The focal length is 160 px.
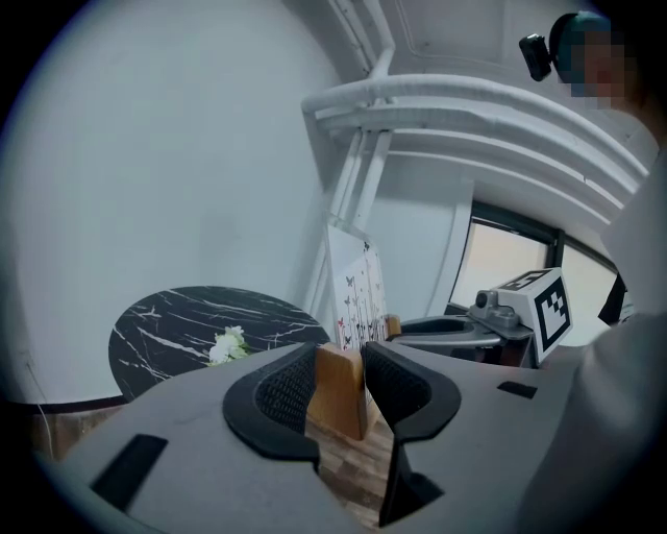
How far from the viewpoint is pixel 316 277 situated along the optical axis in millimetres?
1019

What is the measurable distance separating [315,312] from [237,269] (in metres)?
0.561

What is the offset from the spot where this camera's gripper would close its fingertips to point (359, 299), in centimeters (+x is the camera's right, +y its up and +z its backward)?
(1.0, 2.8, -0.8)

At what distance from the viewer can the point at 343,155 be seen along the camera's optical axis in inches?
47.61

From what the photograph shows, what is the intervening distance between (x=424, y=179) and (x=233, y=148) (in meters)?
1.156

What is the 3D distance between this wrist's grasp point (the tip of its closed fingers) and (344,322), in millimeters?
17

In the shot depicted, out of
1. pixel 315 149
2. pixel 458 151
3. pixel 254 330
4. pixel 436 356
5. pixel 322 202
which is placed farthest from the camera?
pixel 322 202

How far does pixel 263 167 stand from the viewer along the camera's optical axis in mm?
784

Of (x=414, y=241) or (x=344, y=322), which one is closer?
(x=344, y=322)

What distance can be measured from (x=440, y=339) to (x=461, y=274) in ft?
4.218

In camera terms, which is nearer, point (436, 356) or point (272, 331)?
point (436, 356)

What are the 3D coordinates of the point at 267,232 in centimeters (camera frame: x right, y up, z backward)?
(-43.8, 22.3, -95.0)

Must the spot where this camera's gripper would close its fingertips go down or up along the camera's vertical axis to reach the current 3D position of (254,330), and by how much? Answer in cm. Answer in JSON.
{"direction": "down", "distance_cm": 18.4}

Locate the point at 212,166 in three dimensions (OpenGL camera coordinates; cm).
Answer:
(-59.3, 48.3, -56.4)

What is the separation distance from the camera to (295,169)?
0.966 metres

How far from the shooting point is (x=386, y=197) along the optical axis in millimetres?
1019

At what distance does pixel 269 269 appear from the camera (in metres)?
1.045

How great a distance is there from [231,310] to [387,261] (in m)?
0.910

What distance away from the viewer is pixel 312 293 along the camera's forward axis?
103.1cm

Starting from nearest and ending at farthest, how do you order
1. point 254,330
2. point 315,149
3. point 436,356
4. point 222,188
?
point 436,356 → point 254,330 → point 222,188 → point 315,149

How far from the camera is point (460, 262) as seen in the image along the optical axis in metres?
0.784

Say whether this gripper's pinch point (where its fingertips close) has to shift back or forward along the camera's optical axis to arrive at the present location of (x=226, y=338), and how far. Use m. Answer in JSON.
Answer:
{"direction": "forward", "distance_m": 0.231}

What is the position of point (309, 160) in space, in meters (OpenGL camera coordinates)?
(-0.197, 0.791, -1.027)

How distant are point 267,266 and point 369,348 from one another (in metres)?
1.044

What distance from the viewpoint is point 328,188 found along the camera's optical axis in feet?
4.147

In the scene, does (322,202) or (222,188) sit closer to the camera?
(222,188)

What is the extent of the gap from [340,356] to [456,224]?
3.467ft
